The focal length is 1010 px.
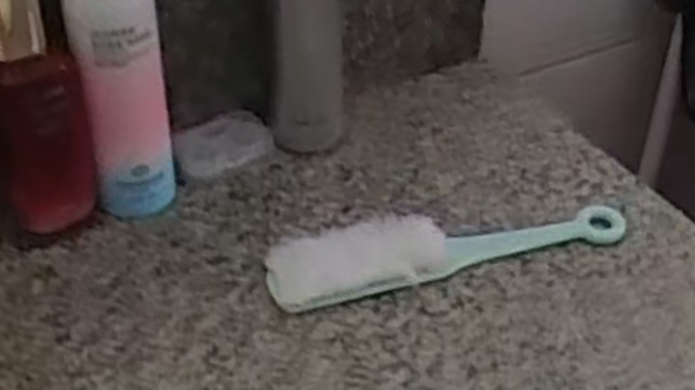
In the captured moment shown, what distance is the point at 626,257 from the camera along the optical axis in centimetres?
56.5

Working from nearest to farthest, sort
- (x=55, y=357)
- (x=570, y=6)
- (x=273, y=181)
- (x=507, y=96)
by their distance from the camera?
1. (x=55, y=357)
2. (x=273, y=181)
3. (x=507, y=96)
4. (x=570, y=6)

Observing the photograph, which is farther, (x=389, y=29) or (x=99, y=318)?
(x=389, y=29)

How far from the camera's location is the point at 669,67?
82.5 centimetres

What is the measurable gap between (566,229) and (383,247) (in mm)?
113

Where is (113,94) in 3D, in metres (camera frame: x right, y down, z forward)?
(-0.120, -0.051, 0.539)

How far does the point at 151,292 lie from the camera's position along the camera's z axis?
542mm

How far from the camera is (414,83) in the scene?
698 mm

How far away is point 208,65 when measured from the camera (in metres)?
0.621

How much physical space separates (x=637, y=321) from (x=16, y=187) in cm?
34.1

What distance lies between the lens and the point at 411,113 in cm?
67.7

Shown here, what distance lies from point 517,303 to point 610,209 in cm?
9.9

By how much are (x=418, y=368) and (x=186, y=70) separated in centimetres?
23.6

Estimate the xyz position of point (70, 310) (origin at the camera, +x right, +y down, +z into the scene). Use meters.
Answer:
(-0.142, 0.060, 0.532)

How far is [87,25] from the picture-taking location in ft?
1.687

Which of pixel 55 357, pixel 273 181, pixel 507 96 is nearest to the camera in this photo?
pixel 55 357

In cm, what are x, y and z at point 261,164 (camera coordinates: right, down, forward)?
(-5.1, -1.8, 62.2)

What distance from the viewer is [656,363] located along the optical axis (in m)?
0.506

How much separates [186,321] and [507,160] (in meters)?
0.230

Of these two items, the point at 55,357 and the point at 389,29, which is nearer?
the point at 55,357

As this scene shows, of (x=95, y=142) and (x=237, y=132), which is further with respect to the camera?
(x=237, y=132)

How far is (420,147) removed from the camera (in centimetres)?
64.8
